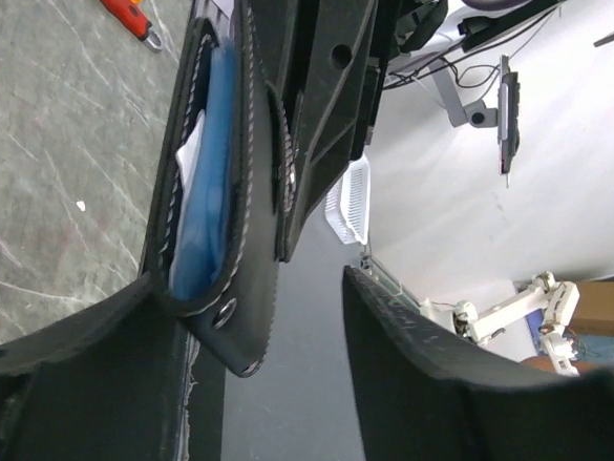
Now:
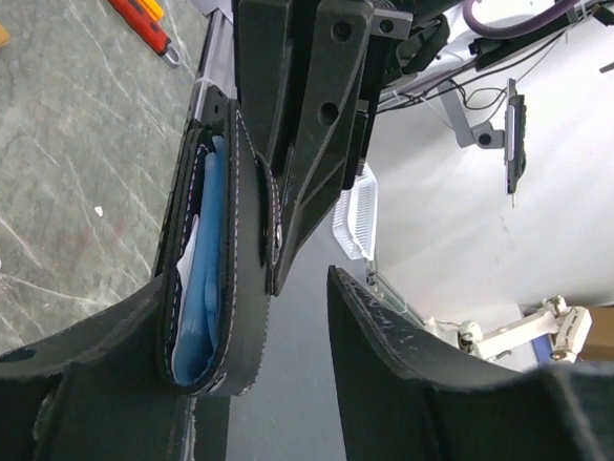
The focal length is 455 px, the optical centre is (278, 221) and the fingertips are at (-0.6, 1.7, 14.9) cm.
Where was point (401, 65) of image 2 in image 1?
[399, 43]
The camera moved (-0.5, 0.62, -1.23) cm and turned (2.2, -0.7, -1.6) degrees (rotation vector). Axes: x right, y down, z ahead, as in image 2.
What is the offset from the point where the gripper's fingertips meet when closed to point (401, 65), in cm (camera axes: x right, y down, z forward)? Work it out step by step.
Same point in image 1: (399, 43)
Lens distortion: small
Corrected for the turn = (399, 43) rotated by (-2.2, 0.7, 1.6) degrees = (408, 66)
Shift in x = 408 - 401 = 7 px, too small to triangulate
Estimated depth ≈ 31.3 cm
Right of the camera ≈ 8.6 cm
Down from the camera ≈ -10.8 cm
Offset = (right, down, depth) - fingertips = (8.6, -10.8, 31.3) - (-0.6, 1.7, 14.9) = (9.2, -12.5, 16.4) cm
Between the fingers? no
